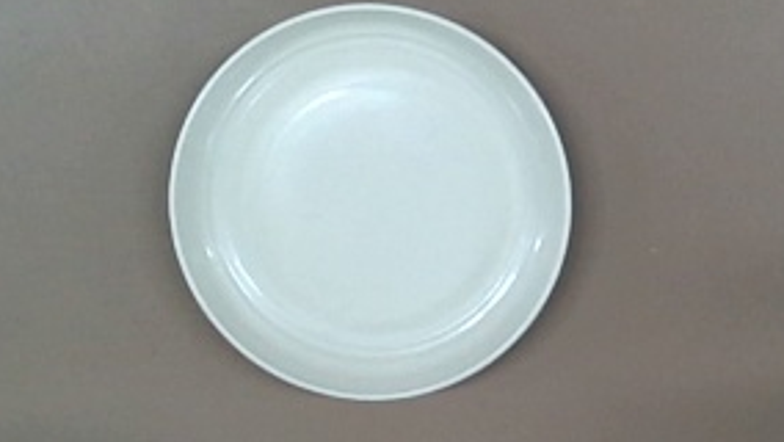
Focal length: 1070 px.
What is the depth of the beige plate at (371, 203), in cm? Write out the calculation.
Physical size ≈ 20.1 cm
Edge pixels: (167, 201), (572, 201)
Size in the image = 572 − 167 = 405 px
Depth = focal length × physical size / size in the image = 1070 × 20.1 / 405 = 53.1 cm
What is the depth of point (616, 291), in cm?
56.6
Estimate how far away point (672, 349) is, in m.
0.571
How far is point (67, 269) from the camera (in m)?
0.559
